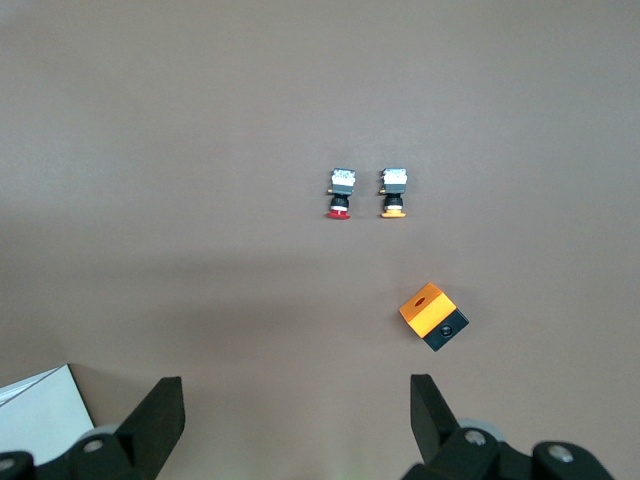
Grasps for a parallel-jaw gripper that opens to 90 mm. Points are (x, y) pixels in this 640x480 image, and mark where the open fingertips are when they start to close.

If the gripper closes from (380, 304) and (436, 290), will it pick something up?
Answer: No

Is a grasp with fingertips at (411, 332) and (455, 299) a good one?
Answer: Yes

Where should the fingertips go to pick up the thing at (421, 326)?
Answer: [[412, 335], [455, 298]]

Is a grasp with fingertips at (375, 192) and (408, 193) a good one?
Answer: Yes

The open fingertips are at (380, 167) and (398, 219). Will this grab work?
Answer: Yes

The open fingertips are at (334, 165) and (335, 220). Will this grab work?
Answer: Yes

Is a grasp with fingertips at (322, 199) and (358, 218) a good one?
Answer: Yes

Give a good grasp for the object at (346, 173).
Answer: [[325, 192], [356, 194]]

